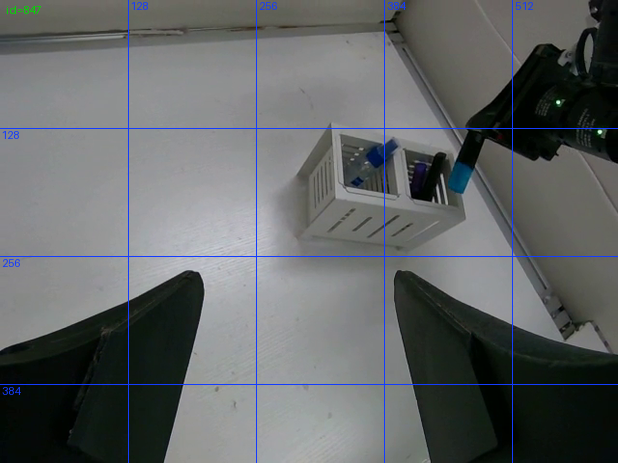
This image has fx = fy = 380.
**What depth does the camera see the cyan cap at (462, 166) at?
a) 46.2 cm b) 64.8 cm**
a

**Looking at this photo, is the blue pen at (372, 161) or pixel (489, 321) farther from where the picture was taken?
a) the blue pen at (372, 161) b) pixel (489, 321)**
a

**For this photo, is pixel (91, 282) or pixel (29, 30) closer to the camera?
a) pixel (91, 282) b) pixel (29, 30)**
a

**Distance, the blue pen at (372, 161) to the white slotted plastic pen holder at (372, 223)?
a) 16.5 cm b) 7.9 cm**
b

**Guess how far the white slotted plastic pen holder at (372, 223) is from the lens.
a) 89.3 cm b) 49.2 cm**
b

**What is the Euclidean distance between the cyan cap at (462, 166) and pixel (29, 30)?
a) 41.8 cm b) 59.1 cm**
b

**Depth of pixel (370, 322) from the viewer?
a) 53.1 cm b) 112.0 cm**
a

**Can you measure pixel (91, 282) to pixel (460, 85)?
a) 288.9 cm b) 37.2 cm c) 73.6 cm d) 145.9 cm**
c

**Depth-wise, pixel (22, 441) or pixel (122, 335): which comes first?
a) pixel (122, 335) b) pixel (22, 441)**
b

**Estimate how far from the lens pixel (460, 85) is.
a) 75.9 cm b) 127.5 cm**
a

